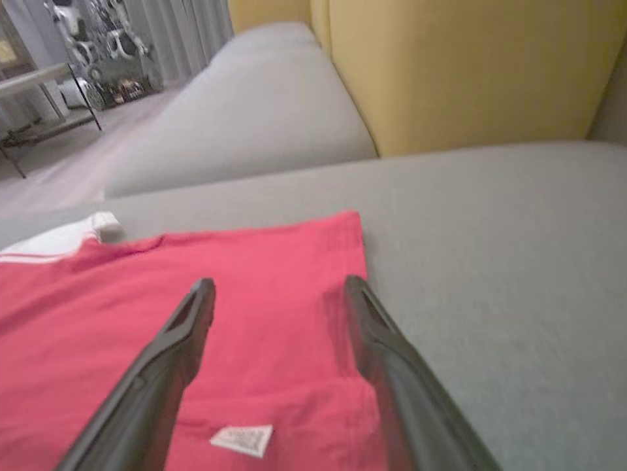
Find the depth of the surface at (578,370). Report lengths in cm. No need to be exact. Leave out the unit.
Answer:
19
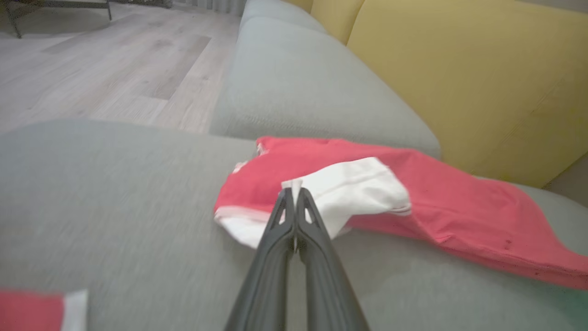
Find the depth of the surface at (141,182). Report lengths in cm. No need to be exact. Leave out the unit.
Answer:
21
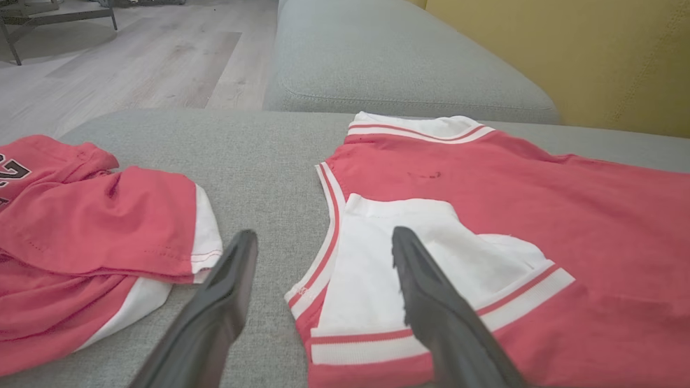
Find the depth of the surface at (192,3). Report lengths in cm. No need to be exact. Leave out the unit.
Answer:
284
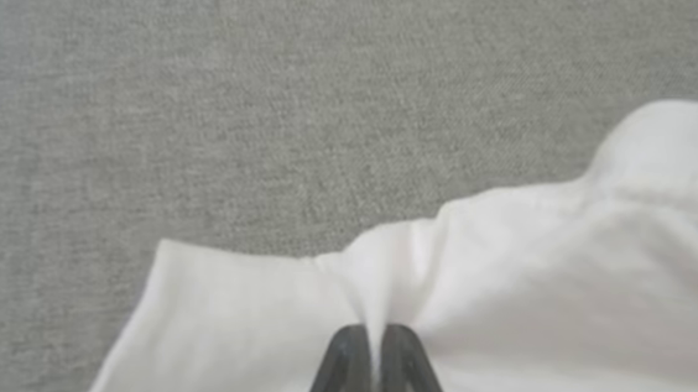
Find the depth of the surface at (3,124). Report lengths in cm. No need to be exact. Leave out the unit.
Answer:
13
